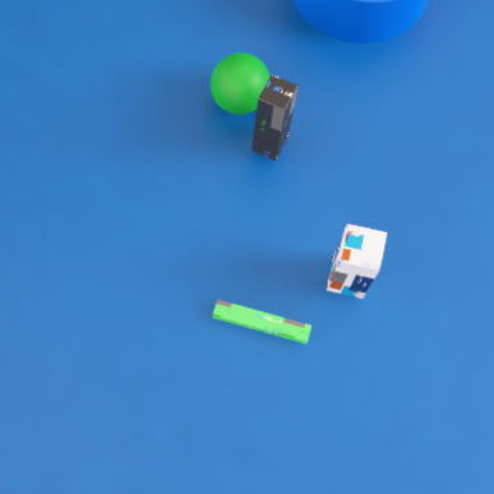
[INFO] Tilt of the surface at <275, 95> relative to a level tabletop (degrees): 1
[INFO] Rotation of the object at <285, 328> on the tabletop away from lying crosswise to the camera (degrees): 15
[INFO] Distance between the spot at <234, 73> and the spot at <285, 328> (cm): 18.0
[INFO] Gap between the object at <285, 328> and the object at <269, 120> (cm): 11.4
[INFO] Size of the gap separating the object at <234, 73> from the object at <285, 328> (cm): 13.8
